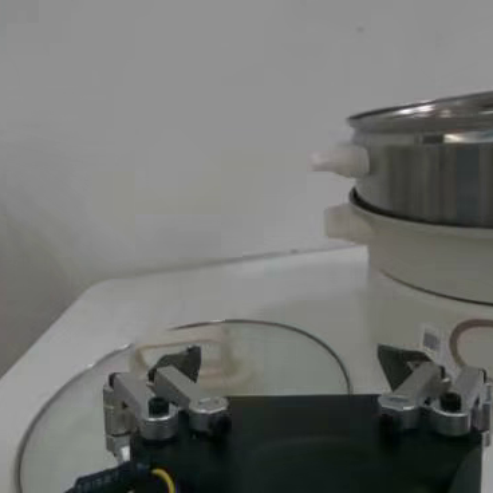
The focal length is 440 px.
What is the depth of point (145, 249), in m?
0.73
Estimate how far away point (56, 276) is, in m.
0.75
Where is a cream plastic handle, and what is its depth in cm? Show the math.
Position in the image: (342, 160)
Endpoints: (312, 160), (369, 160)
Apparent size = 369 - 312 = 57 px
Real size ~ 4.7 cm
Distance from the camera = focal length * real size / apparent size = 440 * 4.7 / 57 = 36.3 cm
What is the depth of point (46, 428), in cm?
39.0
